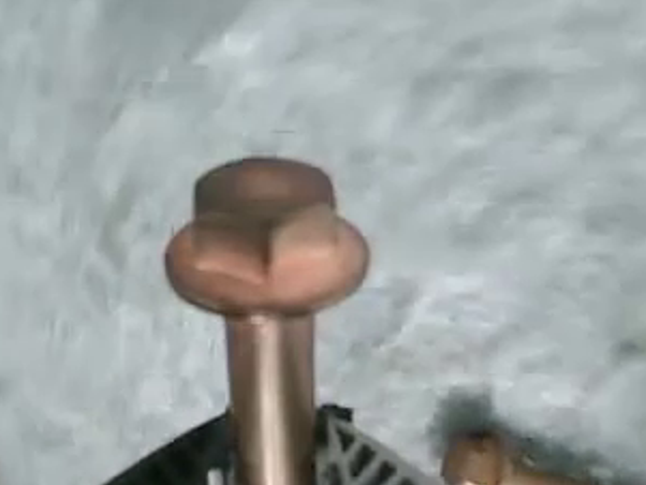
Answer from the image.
Query: Let me know whether point (67, 16) is farther from the camera than 400 millimeters. Answer yes or no.
Result: no
Query: Let me know whether point (438, 473) is farther from the camera than 500 millimeters. Answer yes or no.
Result: no
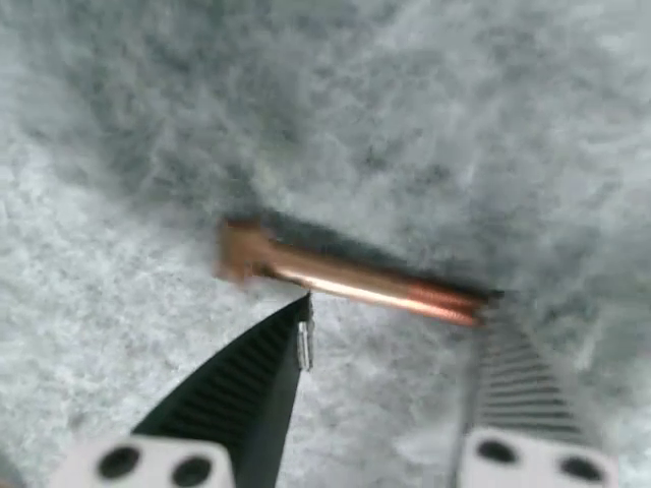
Query: Let me know whether point (589, 150) is farther from the camera than 50 millimeters. Answer yes or no.
Result: yes
Query: Let me know whether point (330, 365) is farther from the camera than 80 millimeters. Answer yes or no.
Result: yes
